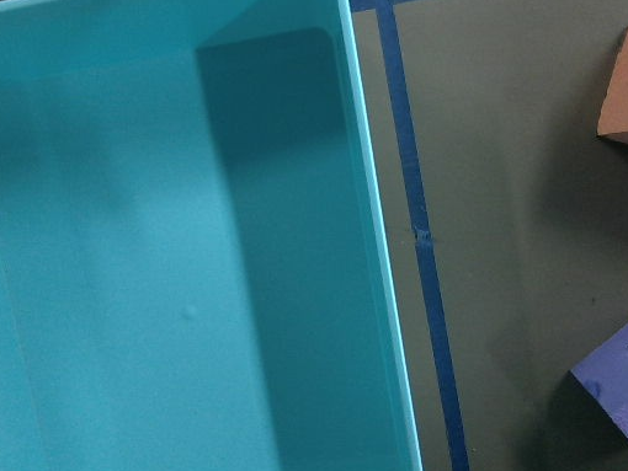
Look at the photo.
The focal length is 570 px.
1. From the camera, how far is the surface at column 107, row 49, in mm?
Around 302 millimetres.
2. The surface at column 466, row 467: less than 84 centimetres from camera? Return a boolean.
True
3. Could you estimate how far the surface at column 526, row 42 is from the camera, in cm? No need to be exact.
About 31 centimetres.
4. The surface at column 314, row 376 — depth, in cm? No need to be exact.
Approximately 35 centimetres.
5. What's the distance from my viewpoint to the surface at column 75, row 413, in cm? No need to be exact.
36 centimetres or so.
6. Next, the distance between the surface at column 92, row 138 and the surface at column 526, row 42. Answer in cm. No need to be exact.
About 25 centimetres.
